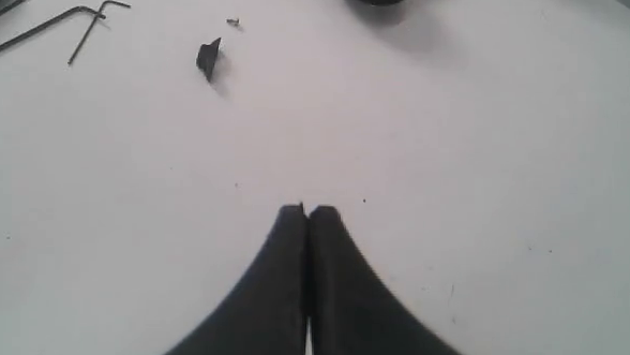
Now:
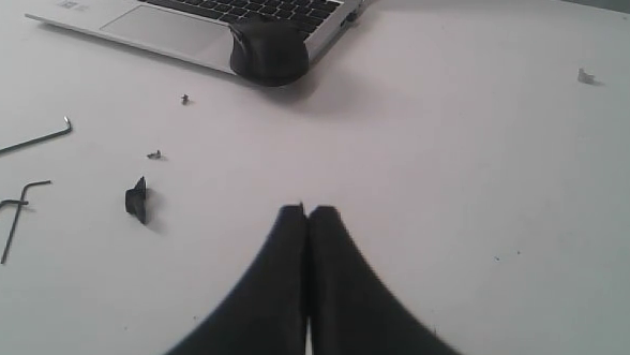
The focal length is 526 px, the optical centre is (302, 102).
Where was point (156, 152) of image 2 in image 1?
[236, 20]
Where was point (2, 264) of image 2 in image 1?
[69, 66]
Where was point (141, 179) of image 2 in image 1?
[218, 40]
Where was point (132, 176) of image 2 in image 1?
[207, 33]
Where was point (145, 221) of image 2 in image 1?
[210, 80]
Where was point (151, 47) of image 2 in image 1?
out of view
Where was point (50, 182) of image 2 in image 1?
[129, 7]
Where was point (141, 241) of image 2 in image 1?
[203, 98]
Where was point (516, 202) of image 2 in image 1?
[563, 204]
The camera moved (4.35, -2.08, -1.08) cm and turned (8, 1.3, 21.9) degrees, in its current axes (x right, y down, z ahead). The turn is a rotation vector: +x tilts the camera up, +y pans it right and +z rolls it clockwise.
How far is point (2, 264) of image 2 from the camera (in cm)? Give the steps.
Same point in image 1: (69, 66)
Lens distortion: small
Without the rotation = (69, 66) rotated by (-8, -1.3, -21.9) degrees = (69, 232)
Shift in x = 69 - 2 = 67 px
Pixels from centre = 69 - 302 = -233 px
Depth = (focal length * move right - pixels from centre * move ahead) / shift = (526 * 4.35 - (-233) * (-1.08)) / 67 = (2288.1 - 251.64) / 67 = 2036.46 / 67 = 30.4 cm
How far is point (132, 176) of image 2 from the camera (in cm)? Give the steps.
Same point in image 1: (207, 33)
Lens distortion: small
Without the rotation = (207, 33) rotated by (-8, -1.3, -21.9) degrees = (190, 148)
Shift in x = 190 - 132 = 58 px
Pixels from centre = 190 - 302 = -112 px
Depth = (focal length * move right - pixels from centre * move ahead) / shift = (526 * 4.35 - (-112) * (-1.08)) / 58 = (2288.1 - 120.96) / 58 = 2167.14 / 58 = 37.4 cm
